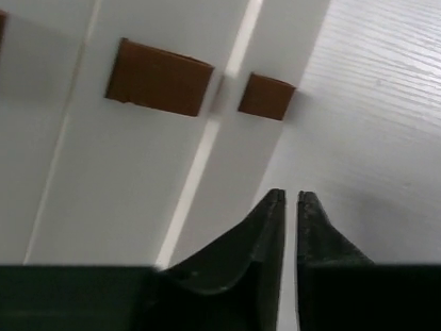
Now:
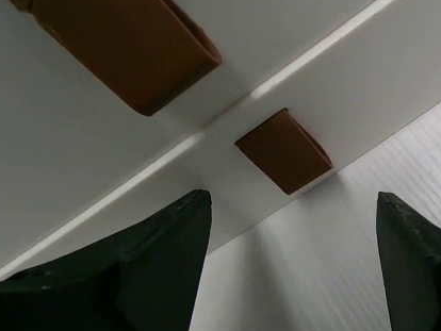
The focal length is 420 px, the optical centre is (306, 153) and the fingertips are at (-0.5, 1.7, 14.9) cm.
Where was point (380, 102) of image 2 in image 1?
[294, 30]
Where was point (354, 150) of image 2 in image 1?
[299, 68]
